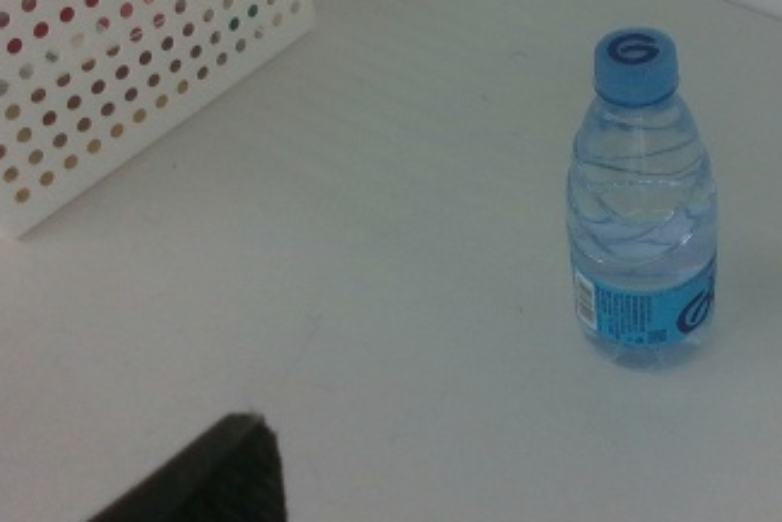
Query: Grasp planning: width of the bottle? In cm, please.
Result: About 6.2 cm.
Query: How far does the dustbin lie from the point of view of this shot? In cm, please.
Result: About 53.3 cm.
